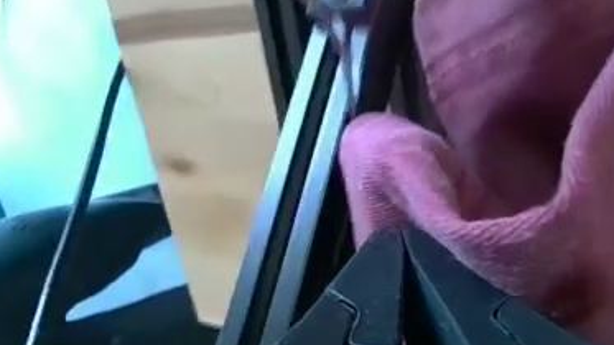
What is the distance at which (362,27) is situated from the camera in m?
0.150

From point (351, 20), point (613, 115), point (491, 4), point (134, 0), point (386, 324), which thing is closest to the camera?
point (386, 324)

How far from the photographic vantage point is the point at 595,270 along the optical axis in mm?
93

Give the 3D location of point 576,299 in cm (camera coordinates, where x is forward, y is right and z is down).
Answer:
(9.4, 5.0, 2.4)

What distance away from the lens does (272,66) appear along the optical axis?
0.826ft

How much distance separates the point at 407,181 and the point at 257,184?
7.96 inches

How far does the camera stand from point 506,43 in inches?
4.76

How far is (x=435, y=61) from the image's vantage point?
0.131 meters

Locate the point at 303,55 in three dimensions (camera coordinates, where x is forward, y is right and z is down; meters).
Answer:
(0.241, -0.001, -0.053)

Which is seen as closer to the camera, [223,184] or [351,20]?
[351,20]

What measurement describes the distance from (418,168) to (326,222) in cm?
4.1

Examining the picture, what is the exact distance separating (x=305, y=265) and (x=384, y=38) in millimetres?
68

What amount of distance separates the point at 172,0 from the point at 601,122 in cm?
24.2

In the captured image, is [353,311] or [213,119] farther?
[213,119]

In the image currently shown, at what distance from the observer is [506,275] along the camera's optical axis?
0.302 feet

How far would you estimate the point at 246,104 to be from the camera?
28.5 centimetres

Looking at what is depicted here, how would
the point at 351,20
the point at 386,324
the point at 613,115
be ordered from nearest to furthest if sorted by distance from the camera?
the point at 386,324 < the point at 613,115 < the point at 351,20

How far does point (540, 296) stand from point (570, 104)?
0.051 m

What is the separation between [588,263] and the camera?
93mm

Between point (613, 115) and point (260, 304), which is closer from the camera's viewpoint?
point (613, 115)

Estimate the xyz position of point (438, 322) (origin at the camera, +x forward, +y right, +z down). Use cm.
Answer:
(7.3, 1.9, 2.1)

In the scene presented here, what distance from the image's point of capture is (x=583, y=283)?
0.306ft

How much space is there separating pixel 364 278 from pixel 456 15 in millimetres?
79
